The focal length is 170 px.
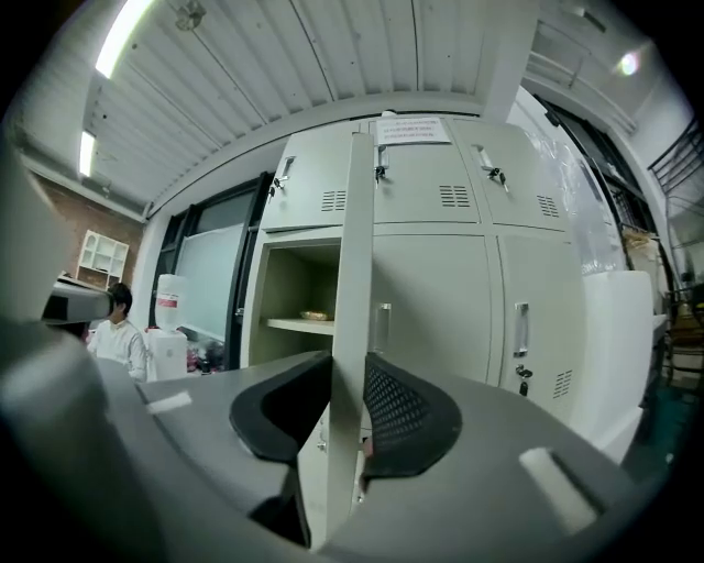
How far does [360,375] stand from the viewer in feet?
0.331

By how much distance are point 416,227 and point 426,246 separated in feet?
0.163

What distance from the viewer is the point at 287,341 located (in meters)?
0.551

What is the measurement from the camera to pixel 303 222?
1.317 feet

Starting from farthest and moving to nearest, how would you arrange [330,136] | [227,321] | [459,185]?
[227,321] → [330,136] → [459,185]

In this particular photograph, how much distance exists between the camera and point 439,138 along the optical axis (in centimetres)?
36.8

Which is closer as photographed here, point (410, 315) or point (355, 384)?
point (355, 384)

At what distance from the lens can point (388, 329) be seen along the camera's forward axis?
31.2cm

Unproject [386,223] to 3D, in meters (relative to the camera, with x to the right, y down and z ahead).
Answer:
(0.077, -0.120, 0.357)

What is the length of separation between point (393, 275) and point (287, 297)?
15.43 inches

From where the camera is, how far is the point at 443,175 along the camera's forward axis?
0.345 metres

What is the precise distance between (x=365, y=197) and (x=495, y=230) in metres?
0.355

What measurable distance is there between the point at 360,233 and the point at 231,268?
183.4 cm

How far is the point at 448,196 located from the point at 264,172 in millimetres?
1964

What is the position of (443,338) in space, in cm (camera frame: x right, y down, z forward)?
(17.5, 11.6, 28.2)

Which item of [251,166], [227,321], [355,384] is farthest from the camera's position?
[251,166]

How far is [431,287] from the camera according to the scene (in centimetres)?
30.7

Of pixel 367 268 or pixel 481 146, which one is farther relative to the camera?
pixel 481 146

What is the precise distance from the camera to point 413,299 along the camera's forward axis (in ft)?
1.024

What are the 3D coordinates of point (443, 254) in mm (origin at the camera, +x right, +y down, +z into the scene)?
(188, -47, 313)

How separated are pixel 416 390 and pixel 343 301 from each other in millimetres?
65

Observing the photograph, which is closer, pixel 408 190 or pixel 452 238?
pixel 452 238

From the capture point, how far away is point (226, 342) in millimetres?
1186
